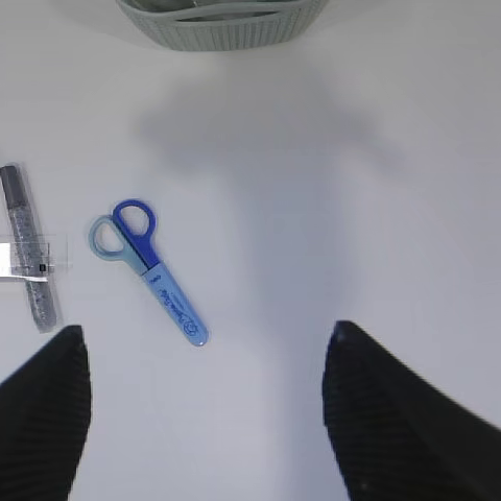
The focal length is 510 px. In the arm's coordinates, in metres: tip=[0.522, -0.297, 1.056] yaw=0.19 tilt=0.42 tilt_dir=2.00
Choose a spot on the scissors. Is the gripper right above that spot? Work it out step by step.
Scissors: pixel (138, 253)
Where the gripper would land: (233, 257)
Offset right in the image ≈ -0.073 m
Offset up in the image ≈ 0.004 m
Image right, in the arm's axes = (cos(yaw), sin(yaw)) = (cos(0.19), sin(0.19)) = (0.982, 0.189)
Image up, in the arm's axes = (-sin(yaw), cos(yaw)) = (-0.189, 0.982)
Move = offset right × image right + offset up × image up = -0.073 × (0.982, 0.189) + 0.004 × (-0.189, 0.982) = (-0.072, -0.010) m
Target = tip + move = (0.522, -0.297) + (-0.072, -0.010) = (0.450, -0.307) m
Distance to move = √((-0.072)² + (-0.010)²) = 0.073 m
Lined up (within 0.02 m)? 0.073 ≥ 0.02, so no
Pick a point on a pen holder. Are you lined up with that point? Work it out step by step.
Pen holder: pixel (238, 25)
Where the gripper would land: (233, 257)
Offset right in the image ≈ 0.005 m
Offset up in the image ≈ 0.152 m
Image right, in the arm's axes = (cos(yaw), sin(yaw)) = (cos(0.19), sin(0.19)) = (0.982, 0.189)
Image up, in the arm's axes = (-sin(yaw), cos(yaw)) = (-0.189, 0.982)
Move = offset right × image right + offset up × image up = 0.005 × (0.982, 0.189) + 0.152 × (-0.189, 0.982) = (-0.024, 0.150) m
Target = tip + move = (0.522, -0.297) + (-0.024, 0.150) = (0.498, -0.147) m
Distance to move = √((-0.024)² + 0.150²) = 0.152 m
Lined up (within 0.02 m)? 0.152 ≥ 0.02, so no
